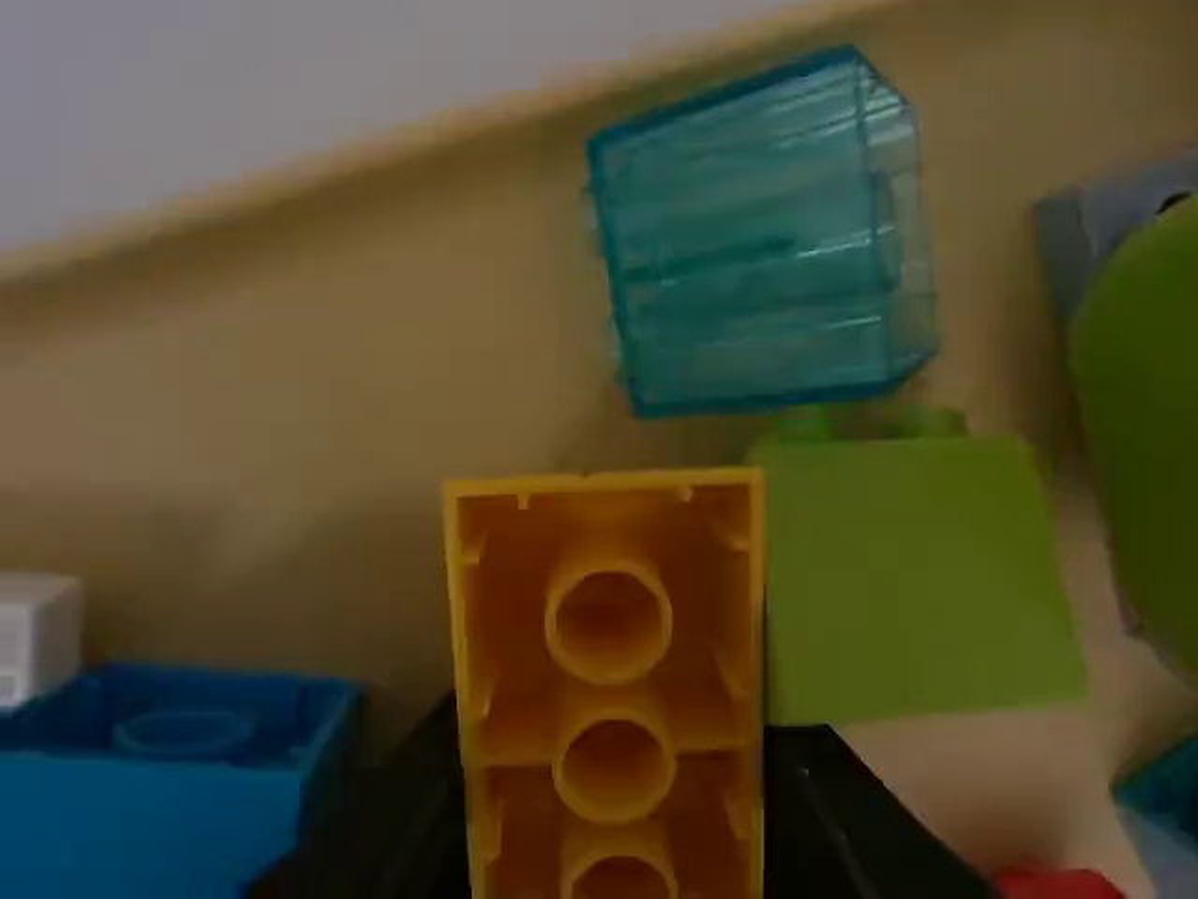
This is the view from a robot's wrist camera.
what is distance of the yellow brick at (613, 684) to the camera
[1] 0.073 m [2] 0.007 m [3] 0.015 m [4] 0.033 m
1
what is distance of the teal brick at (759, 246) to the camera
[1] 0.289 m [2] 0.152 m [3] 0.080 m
3
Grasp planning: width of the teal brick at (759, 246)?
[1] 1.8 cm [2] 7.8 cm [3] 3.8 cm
3
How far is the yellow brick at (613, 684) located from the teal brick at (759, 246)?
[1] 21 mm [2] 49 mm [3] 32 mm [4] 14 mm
2
